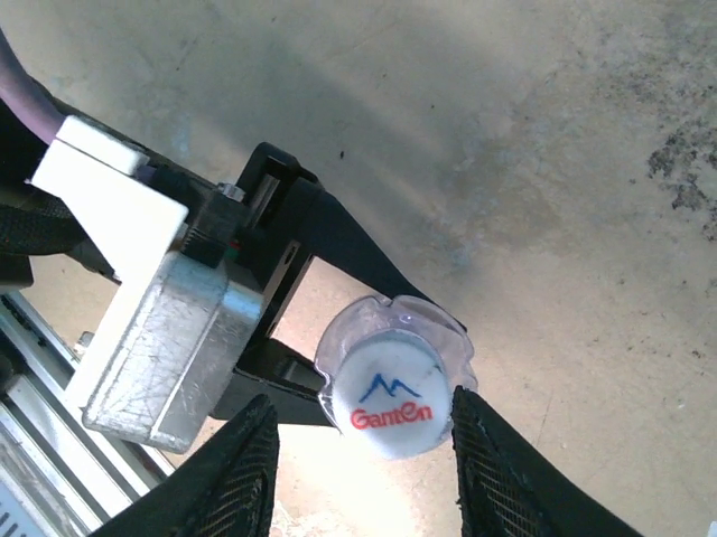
The spot at (541, 71) from the spot at (247, 140), distance?
A. 14.5 cm B. 10.0 cm C. 21.1 cm D. 6.9 cm
-> C
what depth is the spot at (357, 233) at
A. 15.7 cm B. 5.8 cm C. 9.6 cm
-> A
What's the distance to the spot at (490, 188) from the camera position?
A. 3.9 cm B. 29.5 cm C. 15.1 cm D. 7.7 cm
-> B
How far from the camera would you say the spot at (300, 229) is?
A. 15.4 cm B. 4.5 cm C. 6.7 cm D. 10.2 cm
-> A
